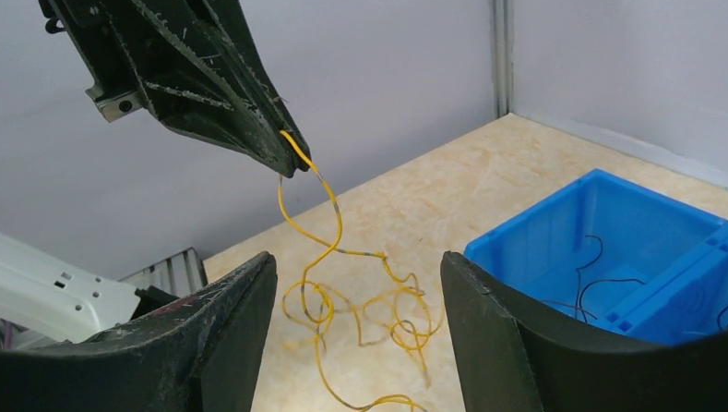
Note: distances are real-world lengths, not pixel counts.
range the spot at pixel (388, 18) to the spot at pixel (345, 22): 85 mm
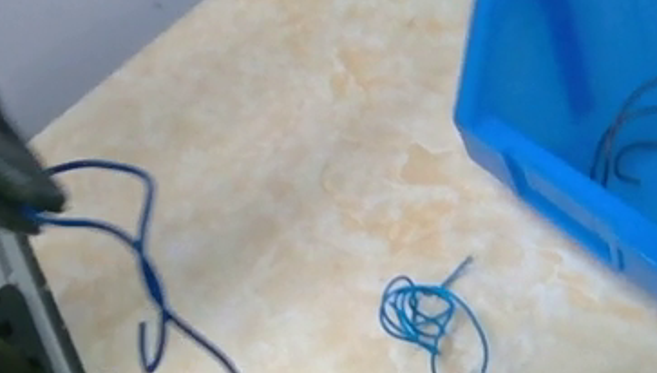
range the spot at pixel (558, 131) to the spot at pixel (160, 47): 383 mm
